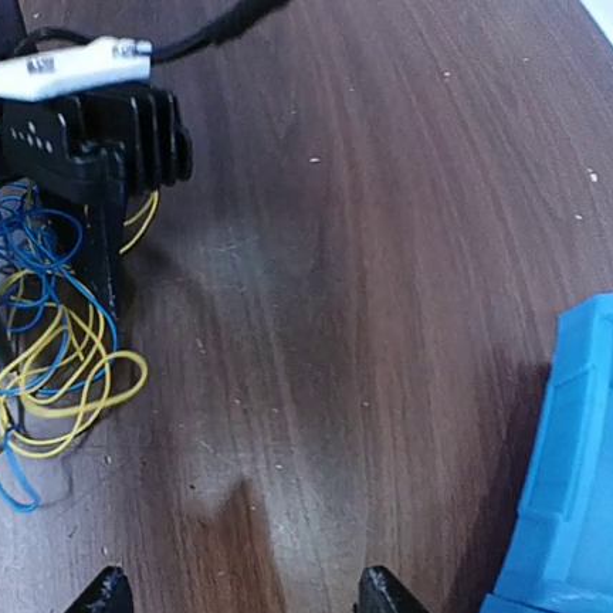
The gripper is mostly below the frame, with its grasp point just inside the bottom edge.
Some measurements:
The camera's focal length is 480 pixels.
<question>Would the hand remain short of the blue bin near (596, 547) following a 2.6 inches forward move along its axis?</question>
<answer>Yes</answer>
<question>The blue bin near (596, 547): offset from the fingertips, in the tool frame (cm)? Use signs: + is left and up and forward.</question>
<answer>-21.3, -11.2, 8.3</answer>
